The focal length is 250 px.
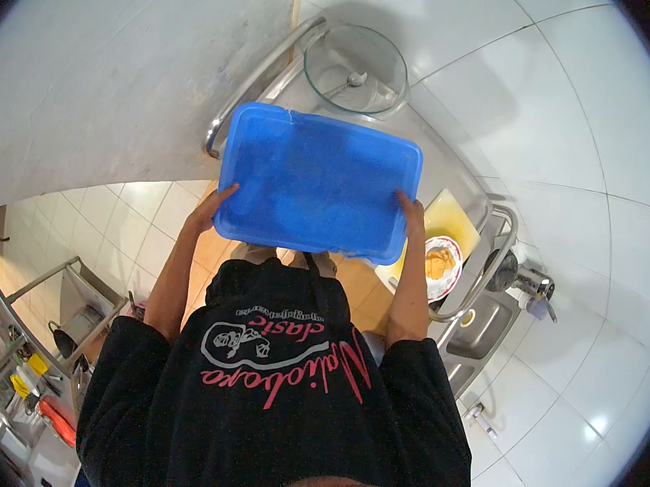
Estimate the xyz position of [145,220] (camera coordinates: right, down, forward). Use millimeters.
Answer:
(-1021, -133, 1152)

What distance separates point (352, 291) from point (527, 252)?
38.32 inches

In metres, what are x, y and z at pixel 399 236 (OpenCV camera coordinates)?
(0.190, -0.018, 0.623)

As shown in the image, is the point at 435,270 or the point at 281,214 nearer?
the point at 281,214

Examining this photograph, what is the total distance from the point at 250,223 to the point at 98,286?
1405 mm

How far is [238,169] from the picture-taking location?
0.53 meters

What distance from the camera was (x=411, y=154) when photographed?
1.899 ft

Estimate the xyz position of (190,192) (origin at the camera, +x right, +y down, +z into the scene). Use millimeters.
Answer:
(-709, -272, 1168)

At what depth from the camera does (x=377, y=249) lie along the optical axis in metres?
0.64

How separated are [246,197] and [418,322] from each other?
44.7 cm

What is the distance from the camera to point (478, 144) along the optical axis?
61.4 centimetres

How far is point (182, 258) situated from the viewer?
41.4cm

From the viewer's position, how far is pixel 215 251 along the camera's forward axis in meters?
1.27

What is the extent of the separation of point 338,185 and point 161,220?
110.0cm

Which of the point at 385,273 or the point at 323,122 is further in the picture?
the point at 385,273

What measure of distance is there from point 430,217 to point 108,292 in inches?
70.12

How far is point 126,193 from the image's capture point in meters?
1.08

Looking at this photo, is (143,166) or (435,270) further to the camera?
(435,270)

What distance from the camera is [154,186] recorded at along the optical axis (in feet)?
3.62

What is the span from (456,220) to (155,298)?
79.3 cm

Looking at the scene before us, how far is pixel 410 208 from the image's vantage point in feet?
1.77
